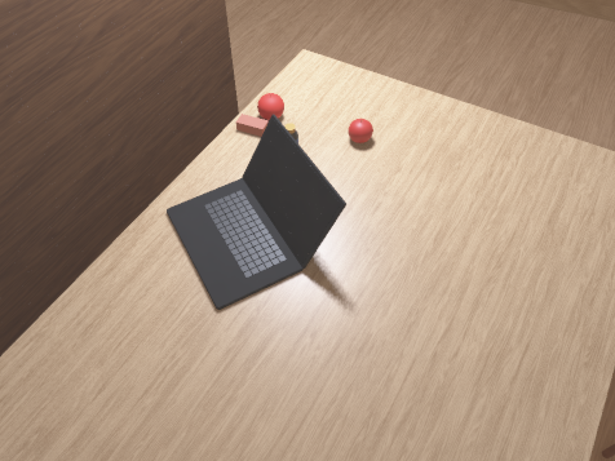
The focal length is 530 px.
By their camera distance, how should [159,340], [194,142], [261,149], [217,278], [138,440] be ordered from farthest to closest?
[194,142] → [261,149] → [217,278] → [159,340] → [138,440]

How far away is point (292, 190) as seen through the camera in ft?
4.30

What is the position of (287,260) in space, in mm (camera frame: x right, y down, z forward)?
(-50, 74, 1310)

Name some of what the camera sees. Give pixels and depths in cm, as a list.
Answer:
- laptop (259,220): 138.3 cm
- block (251,124): 157.7 cm

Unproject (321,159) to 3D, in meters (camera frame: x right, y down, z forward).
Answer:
(0.039, -0.207, 1.535)

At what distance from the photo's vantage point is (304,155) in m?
1.27

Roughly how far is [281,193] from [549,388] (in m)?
0.74

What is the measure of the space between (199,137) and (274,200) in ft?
2.93

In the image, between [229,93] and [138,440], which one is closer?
[138,440]

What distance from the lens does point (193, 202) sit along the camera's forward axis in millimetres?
1420

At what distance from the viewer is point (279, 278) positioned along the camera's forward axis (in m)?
1.28

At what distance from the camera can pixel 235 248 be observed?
52.27 inches

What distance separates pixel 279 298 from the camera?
1258mm

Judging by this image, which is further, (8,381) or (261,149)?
(261,149)

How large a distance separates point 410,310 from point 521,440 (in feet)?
1.11

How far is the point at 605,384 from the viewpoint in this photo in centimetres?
114.9

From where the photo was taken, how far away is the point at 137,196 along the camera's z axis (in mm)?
1922

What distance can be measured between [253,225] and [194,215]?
0.17 metres
